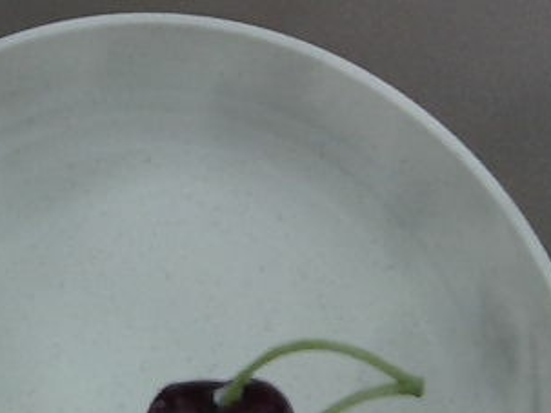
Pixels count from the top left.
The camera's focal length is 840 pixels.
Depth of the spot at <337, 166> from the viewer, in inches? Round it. 8 in
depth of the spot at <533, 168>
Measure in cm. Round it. 20 cm
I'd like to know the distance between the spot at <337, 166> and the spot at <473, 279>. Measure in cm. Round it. 4 cm
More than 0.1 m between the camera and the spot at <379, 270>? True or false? true
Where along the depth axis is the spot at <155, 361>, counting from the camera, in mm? 201 mm
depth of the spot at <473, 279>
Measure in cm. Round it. 19 cm
